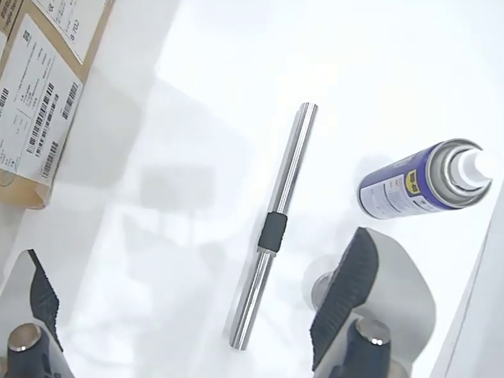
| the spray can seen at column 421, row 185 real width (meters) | 0.040 |
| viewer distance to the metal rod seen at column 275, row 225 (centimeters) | 26.4 |
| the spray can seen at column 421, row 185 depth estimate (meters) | 0.192 |
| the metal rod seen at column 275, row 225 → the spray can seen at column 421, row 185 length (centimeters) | 11.1 |
